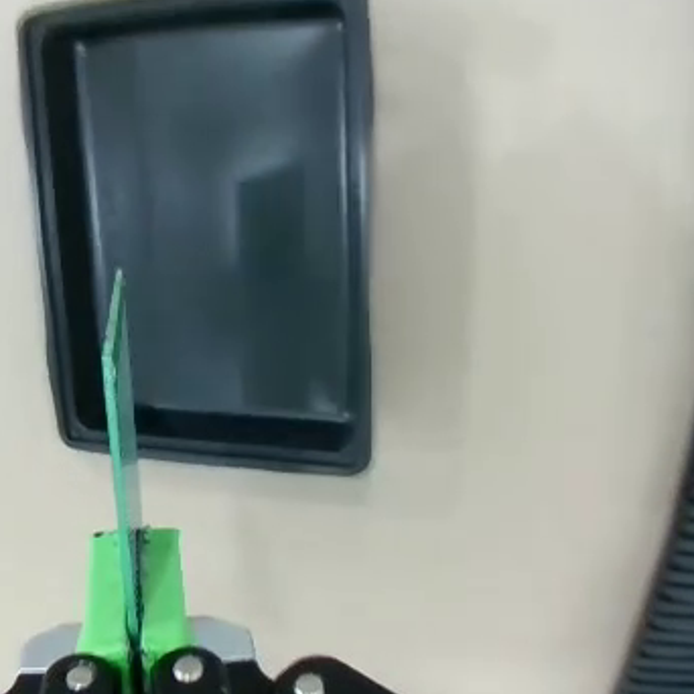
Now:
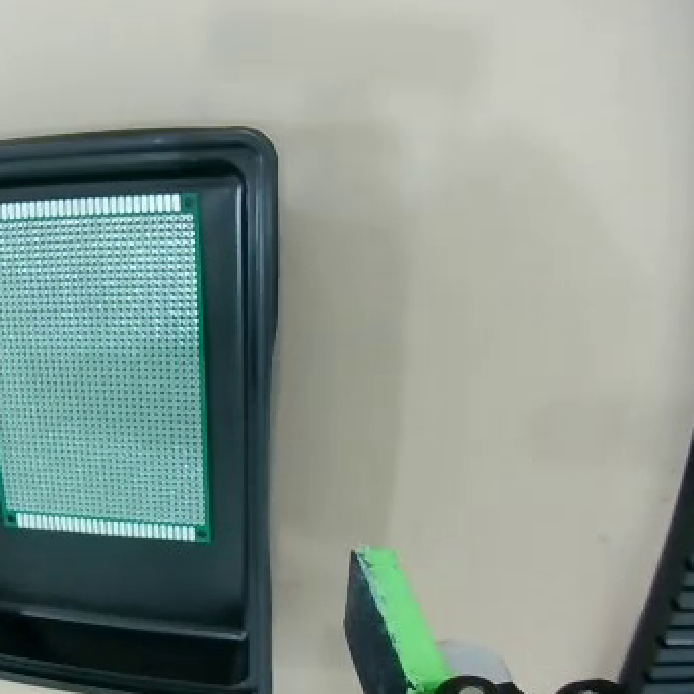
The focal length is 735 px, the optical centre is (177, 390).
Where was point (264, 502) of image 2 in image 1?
[365, 266]
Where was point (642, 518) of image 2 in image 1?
[685, 313]
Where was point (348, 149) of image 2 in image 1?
out of view
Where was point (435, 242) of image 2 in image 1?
[493, 70]
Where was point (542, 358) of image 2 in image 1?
[587, 164]
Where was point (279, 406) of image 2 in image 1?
[374, 205]
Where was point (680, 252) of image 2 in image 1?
out of view
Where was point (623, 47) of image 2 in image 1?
out of view
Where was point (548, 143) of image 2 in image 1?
out of view
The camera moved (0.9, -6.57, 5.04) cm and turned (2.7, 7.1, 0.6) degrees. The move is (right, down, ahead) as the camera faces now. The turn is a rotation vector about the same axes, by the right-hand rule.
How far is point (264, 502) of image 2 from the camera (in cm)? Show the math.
Same point in image 1: (365, 266)
Lens distortion: small
Without the rotation = (365, 266) rotated by (-2.7, -7.1, -0.6) degrees = (268, 302)
Disparity in y = 302 - 502 = -200 px
Pixels from centre = 302 - 390 = -88 px
Depth = (focal length × move down - pixels from centre × move ahead) / disparity = (735 × (-6.57) - (-88) × 5.04) / (-200) = (-4828.95 - (-443.52)) / (-200) = -4385.43 / (-200) = 21.9 cm
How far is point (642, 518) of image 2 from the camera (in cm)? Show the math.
Same point in image 1: (685, 313)
Lens distortion: too large to triangulate
Depth by eye ≈ 21.9 cm
